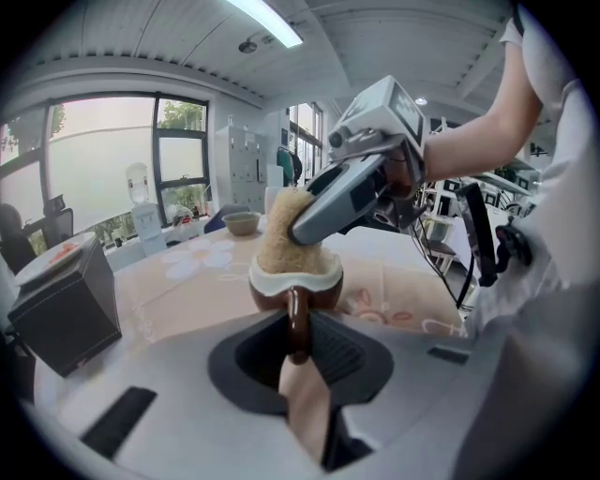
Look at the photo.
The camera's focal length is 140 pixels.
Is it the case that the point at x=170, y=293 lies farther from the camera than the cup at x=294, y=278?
Yes
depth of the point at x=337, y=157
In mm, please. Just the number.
154
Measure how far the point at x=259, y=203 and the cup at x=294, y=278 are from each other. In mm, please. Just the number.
2680
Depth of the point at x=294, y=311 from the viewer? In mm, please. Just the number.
103
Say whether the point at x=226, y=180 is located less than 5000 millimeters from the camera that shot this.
Yes
